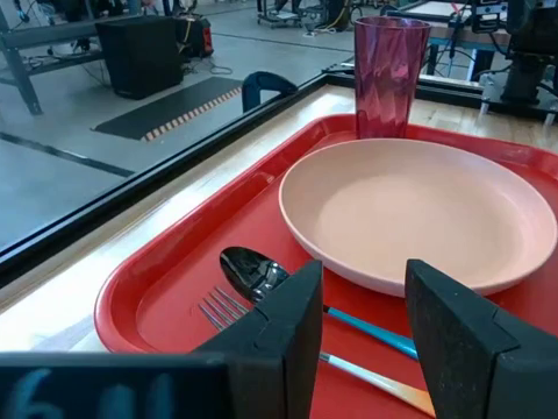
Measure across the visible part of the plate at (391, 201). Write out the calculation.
Physical size ~ 23.6 cm
Edges: (284, 217), (553, 217)
Apparent size = 553 - 284 = 269 px
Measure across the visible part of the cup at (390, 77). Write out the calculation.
Physical size ~ 7.3 cm
Edges: (356, 77), (417, 77)
Apparent size = 417 - 356 = 61 px
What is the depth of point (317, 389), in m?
0.229
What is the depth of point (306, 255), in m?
0.331
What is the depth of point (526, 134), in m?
0.589
